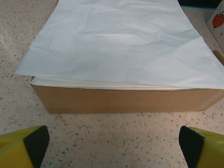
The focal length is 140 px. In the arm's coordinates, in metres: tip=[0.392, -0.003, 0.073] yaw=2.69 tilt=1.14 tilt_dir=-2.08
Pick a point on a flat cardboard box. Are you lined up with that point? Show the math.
Flat cardboard box: pixel (122, 99)
Spot straight below the gripper: (107, 153)
Error right in the picture ≈ 0.012 m
Error up in the picture ≈ 0.044 m
Picture right, in the arm's axes = (cos(yaw), sin(yaw)) = (cos(2.69), sin(2.69)) = (-0.900, 0.436)
Picture up, in the arm's axes = (-sin(yaw), cos(yaw)) = (-0.436, -0.900)
Move = error right × picture right + error up × picture up = 0.012 × (-0.900, 0.436) + 0.044 × (-0.436, -0.900) = (-0.030, -0.034) m
Target = tip + move = (0.392, -0.003) + (-0.030, -0.034) = (0.362, -0.037) m
Distance to move = √((-0.030)² + (-0.034)²) = 0.045 m
Lined up (within 0.02 m)? 0.045 ≥ 0.02, so no
